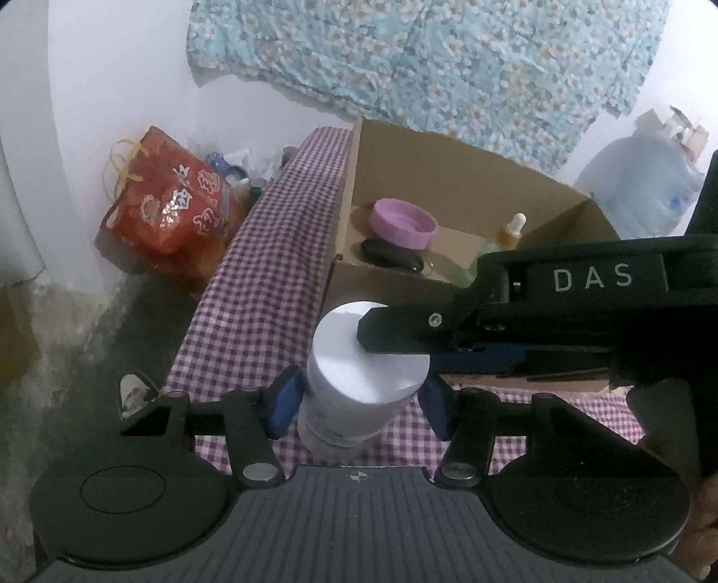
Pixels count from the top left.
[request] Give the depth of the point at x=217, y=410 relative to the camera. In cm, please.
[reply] 9.1 centimeters.
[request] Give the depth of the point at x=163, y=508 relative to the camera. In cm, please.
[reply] 4.4 centimeters.
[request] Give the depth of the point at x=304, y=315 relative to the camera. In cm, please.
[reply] 26.2 centimeters.
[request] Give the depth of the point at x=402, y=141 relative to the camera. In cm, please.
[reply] 30.7 centimeters.
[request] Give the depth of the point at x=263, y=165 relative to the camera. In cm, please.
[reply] 97.4 centimeters.
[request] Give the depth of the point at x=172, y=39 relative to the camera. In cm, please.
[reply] 57.4 centimeters.
